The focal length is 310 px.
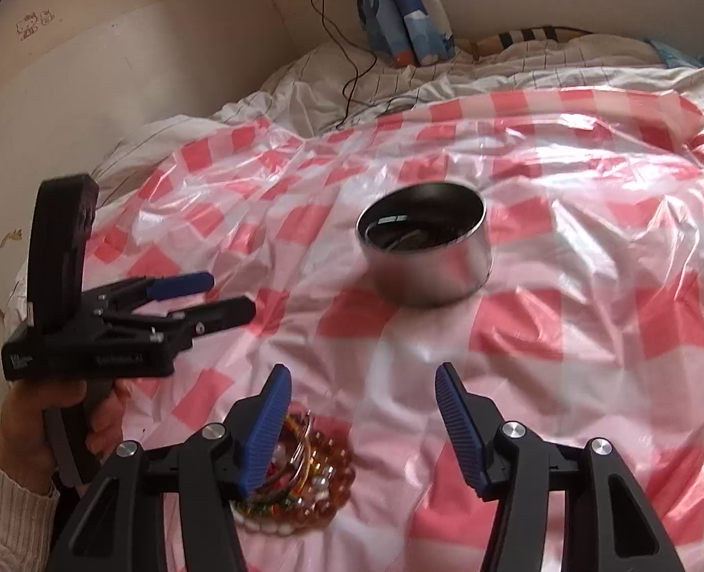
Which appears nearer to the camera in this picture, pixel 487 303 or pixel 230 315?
pixel 230 315

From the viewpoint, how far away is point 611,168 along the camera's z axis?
0.759 ft

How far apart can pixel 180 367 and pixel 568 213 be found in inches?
14.58

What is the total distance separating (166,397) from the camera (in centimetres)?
24.3

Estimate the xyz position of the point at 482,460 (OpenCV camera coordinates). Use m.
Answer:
(0.033, 0.044, 0.065)

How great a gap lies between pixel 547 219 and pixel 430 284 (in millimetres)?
119

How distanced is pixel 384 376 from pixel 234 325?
0.094 meters

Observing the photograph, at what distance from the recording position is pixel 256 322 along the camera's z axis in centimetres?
29.4

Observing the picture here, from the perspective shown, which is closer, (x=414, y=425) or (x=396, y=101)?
(x=414, y=425)

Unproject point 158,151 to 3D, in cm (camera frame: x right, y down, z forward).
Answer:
(-32.9, -22.9, 41.7)

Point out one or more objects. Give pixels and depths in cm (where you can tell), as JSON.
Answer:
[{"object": "tin", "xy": [428, 268], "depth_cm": 18.9}, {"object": "blue patterned curtain", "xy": [402, 6]}]

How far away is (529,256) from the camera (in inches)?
7.92

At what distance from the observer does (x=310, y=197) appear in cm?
37.4

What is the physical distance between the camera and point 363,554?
10.3 centimetres

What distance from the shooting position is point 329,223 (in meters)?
0.323

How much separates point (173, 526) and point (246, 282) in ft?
0.827

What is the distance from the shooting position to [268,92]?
2.321ft

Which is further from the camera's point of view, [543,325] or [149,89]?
[149,89]
